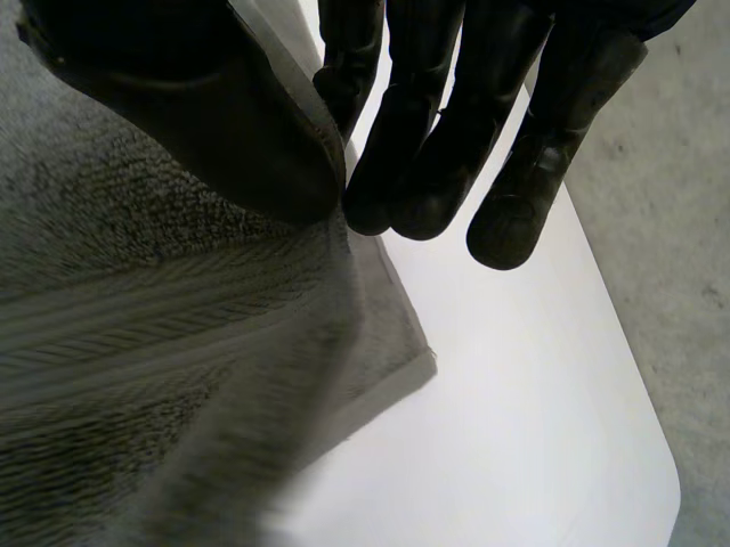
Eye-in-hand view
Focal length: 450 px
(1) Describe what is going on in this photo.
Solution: A black robotic hand reaches in from the top and pinches the edge of a grey towel. The towel lies over a smooth white table with a rounded corner, and a mottled grey surface is visible beyond it. Part of the towel near the bottom is blurred.
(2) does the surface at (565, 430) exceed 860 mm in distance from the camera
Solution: nope
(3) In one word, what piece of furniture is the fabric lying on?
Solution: Table
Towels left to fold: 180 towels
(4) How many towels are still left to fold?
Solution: There are 180 towels left to fold.
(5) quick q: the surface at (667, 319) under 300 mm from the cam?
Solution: nope
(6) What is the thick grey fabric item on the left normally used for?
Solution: It is normally used for drying things, such as skin or hands.
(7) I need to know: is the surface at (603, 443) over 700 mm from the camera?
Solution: nope
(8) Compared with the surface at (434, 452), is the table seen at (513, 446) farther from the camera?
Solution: yep
